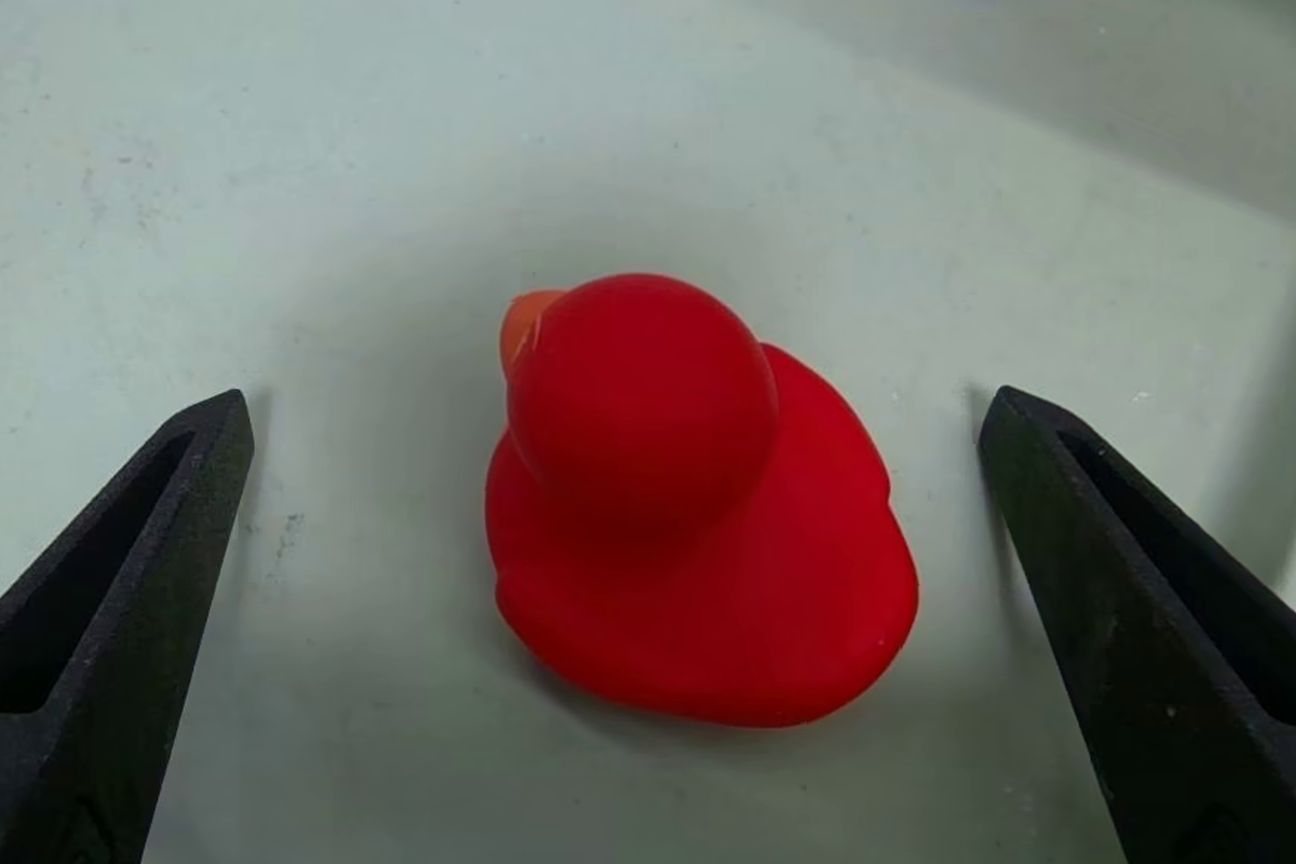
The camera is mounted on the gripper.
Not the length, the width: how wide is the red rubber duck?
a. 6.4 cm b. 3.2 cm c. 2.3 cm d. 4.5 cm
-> d.
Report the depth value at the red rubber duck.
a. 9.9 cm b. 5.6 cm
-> a.
